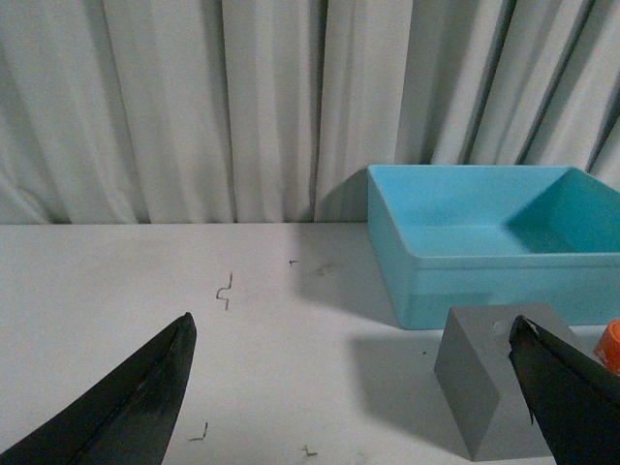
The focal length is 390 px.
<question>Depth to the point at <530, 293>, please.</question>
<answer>around 39.0 centimeters</answer>
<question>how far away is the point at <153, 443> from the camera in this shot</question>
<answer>around 8.0 centimeters</answer>
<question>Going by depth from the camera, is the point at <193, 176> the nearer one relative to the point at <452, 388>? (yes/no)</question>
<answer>no</answer>
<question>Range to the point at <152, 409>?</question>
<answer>around 7.8 centimeters</answer>
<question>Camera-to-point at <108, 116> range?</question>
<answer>around 50.8 centimeters</answer>
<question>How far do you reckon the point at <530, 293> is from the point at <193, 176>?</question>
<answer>around 44.9 centimeters</answer>
